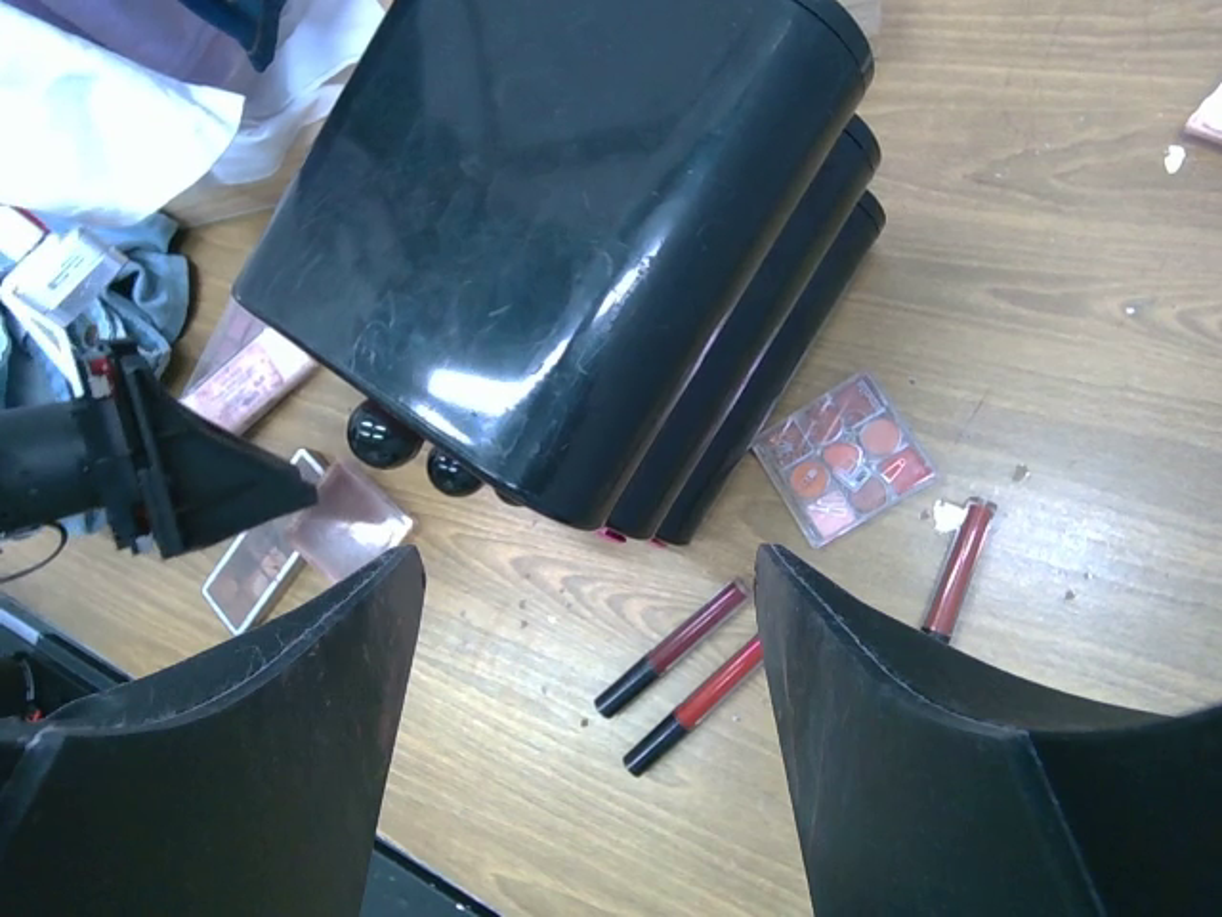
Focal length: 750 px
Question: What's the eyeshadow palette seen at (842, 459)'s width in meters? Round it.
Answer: 0.07

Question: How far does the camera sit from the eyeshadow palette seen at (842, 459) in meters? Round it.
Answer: 0.38

